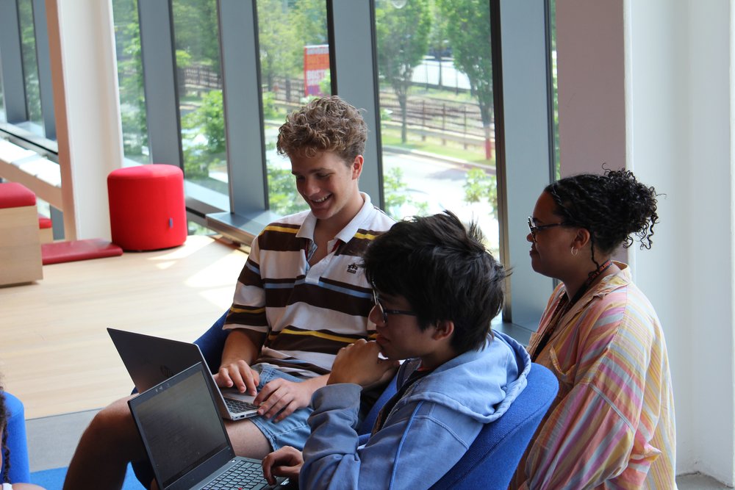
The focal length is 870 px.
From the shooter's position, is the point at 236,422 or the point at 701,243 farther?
the point at 701,243

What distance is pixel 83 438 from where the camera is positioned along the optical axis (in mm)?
2334

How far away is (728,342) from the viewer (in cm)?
278

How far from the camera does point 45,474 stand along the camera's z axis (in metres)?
3.35

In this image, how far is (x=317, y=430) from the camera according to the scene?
1.70 meters

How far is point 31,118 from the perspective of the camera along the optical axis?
14.8 m

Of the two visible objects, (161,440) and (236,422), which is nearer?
(161,440)

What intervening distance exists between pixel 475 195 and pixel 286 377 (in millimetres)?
2448

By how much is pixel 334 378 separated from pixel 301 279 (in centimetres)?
62

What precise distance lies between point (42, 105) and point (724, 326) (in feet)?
41.8

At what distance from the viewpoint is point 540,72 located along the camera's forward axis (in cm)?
399

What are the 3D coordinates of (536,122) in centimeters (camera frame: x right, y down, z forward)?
(78, -57, 401)

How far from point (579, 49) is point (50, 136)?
39.8ft

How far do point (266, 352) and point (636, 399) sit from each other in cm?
111

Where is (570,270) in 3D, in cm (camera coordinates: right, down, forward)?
(51, 6, 219)

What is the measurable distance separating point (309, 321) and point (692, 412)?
1.37 meters

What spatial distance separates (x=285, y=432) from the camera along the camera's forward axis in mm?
2299

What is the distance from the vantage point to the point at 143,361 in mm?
2271

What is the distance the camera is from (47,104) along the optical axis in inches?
534

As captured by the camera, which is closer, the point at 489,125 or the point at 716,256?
the point at 716,256

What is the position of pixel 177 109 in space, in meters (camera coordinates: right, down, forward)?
(-2.06, -1.47, 9.41)

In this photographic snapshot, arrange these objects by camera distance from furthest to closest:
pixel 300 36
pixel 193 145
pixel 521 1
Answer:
pixel 193 145, pixel 300 36, pixel 521 1

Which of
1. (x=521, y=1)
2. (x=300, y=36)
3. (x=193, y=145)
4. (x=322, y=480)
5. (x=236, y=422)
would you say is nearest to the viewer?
(x=322, y=480)
